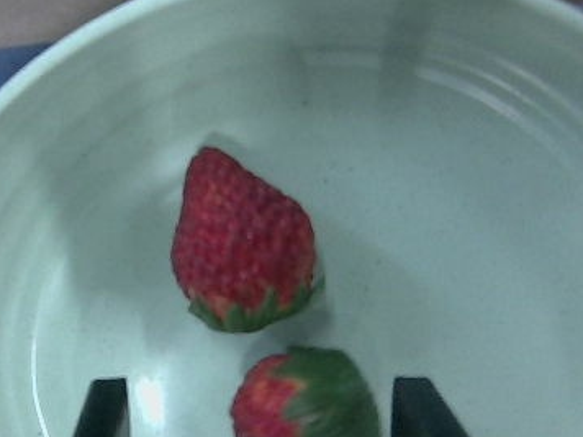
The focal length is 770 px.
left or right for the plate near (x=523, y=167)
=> Right
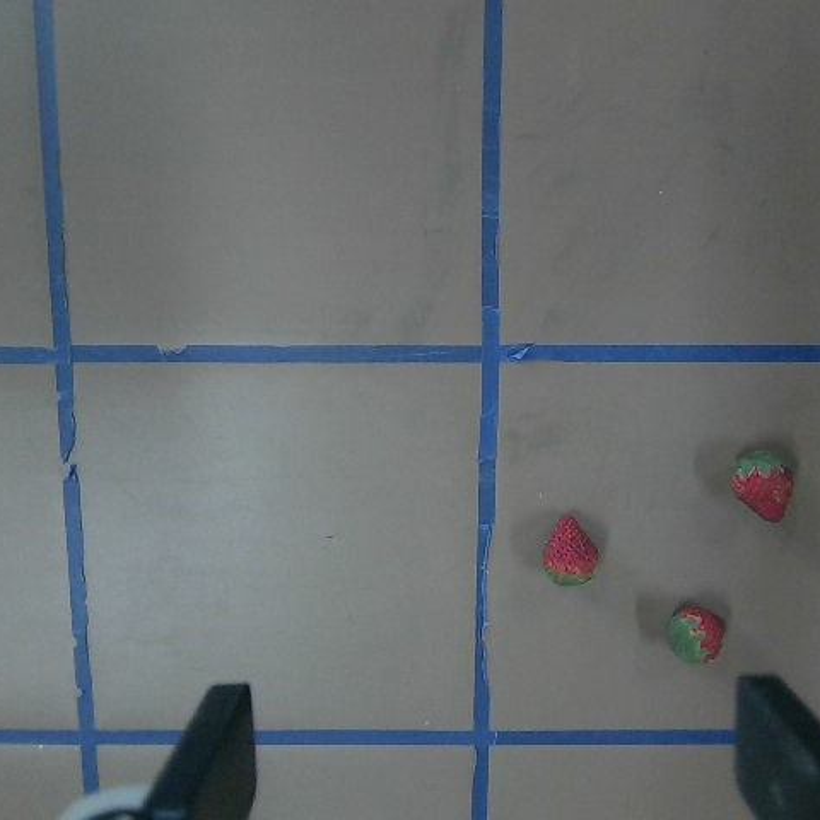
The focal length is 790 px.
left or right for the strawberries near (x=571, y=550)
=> Right
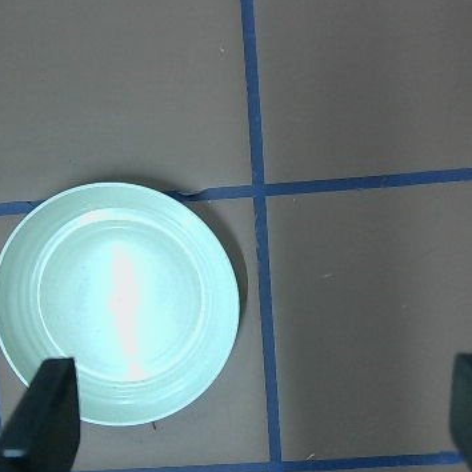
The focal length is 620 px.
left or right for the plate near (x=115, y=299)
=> Left
